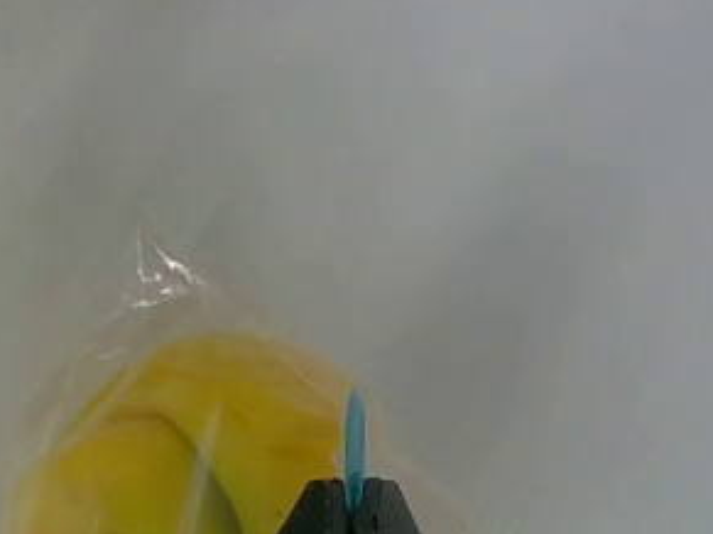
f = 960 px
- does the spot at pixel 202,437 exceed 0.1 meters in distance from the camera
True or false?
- True.
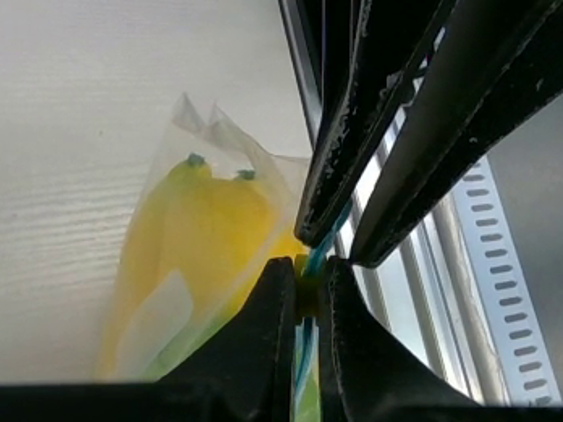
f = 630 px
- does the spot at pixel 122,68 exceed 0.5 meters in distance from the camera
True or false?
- False.
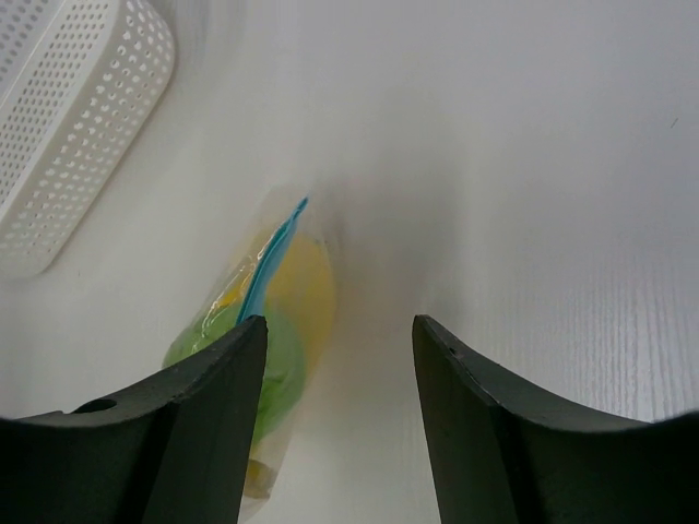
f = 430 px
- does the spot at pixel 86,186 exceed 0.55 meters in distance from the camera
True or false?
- False.
